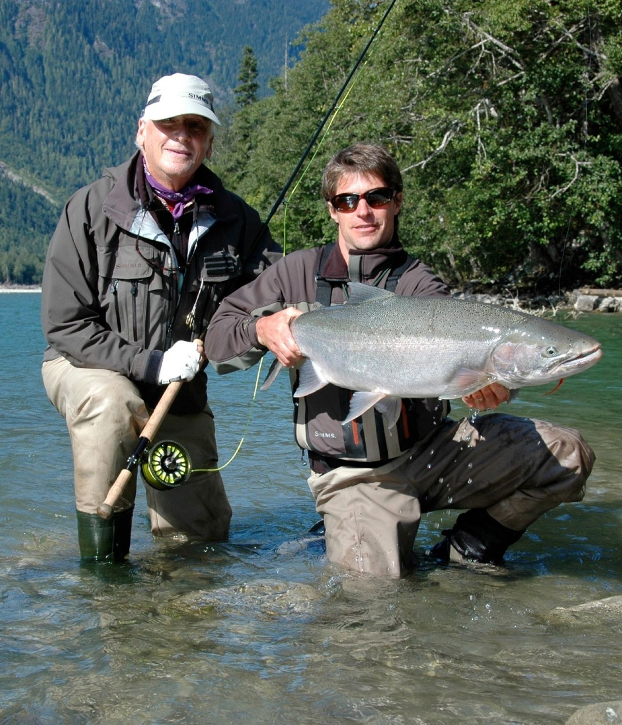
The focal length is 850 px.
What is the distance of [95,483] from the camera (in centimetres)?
427

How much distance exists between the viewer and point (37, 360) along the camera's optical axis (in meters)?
16.8

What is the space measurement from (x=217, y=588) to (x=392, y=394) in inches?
51.1

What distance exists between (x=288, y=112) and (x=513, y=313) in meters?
40.7

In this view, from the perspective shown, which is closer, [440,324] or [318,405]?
[440,324]

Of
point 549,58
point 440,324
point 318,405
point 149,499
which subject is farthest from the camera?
point 549,58

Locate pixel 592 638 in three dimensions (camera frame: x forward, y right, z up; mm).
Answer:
(3328, 1104, -1084)

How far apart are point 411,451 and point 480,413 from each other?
16.2ft

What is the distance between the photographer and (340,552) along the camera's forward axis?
13.7ft

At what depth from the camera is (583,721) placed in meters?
2.54

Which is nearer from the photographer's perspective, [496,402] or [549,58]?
[496,402]

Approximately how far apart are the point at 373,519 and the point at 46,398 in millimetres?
7893

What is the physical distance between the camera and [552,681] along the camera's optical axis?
2.94m

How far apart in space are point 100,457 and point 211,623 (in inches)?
44.2

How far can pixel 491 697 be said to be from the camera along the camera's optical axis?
2.82m

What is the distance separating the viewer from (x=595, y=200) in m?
22.5

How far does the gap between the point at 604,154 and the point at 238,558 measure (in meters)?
22.0

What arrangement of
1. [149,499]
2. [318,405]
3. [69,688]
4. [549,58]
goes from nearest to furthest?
1. [69,688]
2. [318,405]
3. [149,499]
4. [549,58]

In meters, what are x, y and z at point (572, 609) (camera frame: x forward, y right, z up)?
(3.64, 1.12, -1.06)

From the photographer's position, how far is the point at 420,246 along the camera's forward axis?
30.1 meters

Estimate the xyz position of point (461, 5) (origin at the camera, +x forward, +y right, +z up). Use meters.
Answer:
(21.16, 3.77, 8.92)

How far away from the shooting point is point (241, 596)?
12.8 ft

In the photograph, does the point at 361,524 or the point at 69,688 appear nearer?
the point at 69,688
